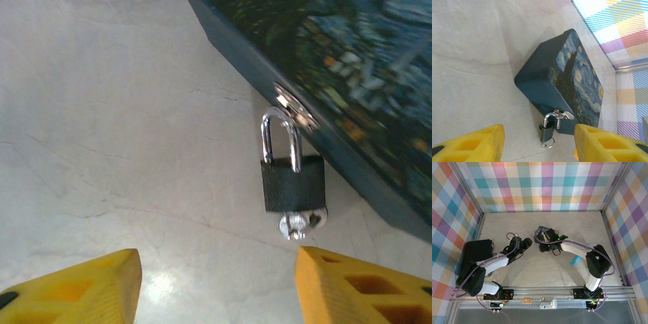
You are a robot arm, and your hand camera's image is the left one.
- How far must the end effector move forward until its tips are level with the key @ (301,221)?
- Something like 5.4 cm.
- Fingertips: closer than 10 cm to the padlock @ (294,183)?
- Yep.
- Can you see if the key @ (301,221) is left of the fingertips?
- Nope.
